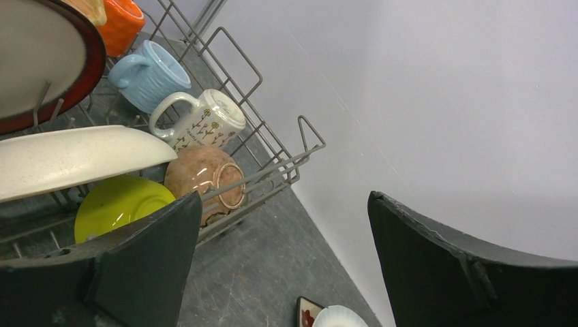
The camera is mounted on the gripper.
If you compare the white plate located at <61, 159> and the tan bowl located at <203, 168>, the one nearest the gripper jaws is the white plate.
